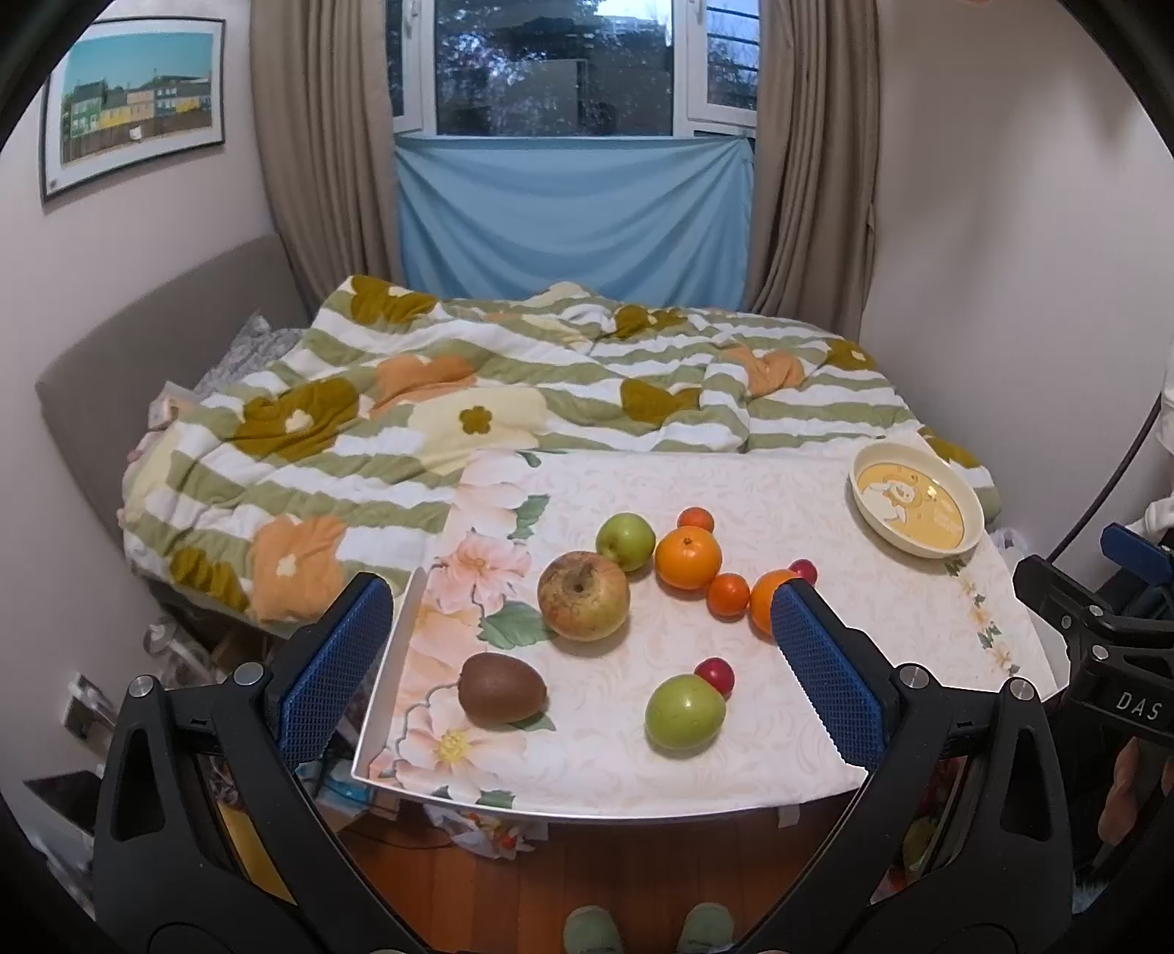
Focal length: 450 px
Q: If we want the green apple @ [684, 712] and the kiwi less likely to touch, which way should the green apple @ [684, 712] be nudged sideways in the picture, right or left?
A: right
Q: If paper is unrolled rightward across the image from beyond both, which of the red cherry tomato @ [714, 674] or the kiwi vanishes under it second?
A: the red cherry tomato
